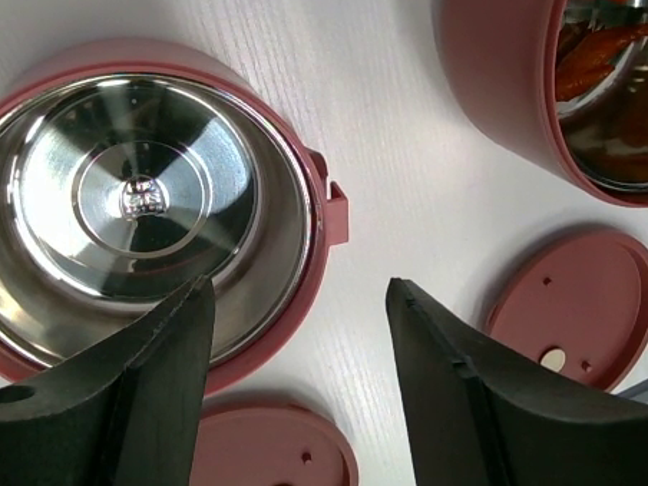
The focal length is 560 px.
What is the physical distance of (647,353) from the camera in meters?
0.442

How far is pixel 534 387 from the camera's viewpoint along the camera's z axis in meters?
0.079

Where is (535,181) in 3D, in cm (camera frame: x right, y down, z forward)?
(12.5, -3.7, 33.2)

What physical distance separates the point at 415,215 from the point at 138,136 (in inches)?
6.09

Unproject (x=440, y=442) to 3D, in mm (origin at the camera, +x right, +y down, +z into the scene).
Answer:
(20, 34, 99)

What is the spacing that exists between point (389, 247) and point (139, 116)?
0.153m

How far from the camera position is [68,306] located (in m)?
0.254

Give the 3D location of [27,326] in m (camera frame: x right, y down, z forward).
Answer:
(-0.121, 0.034, 0.227)

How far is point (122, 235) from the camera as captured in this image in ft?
0.862

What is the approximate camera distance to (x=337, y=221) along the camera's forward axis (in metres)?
0.227

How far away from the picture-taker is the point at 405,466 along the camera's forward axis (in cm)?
41.0

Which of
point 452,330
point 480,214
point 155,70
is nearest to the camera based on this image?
point 452,330

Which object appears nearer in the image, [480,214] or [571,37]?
[571,37]

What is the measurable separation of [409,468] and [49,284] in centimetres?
28.4

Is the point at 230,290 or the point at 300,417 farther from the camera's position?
the point at 300,417

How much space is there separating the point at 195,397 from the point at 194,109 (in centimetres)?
15.5

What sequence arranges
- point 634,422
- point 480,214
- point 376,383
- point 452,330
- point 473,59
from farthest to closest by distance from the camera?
1. point 376,383
2. point 480,214
3. point 473,59
4. point 452,330
5. point 634,422

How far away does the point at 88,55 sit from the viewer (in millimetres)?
191

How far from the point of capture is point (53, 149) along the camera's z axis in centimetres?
23.7

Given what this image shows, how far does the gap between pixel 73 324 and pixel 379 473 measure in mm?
252

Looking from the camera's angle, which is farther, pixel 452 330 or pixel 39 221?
pixel 39 221

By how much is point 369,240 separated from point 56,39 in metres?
0.182

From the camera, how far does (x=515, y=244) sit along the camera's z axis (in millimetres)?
349
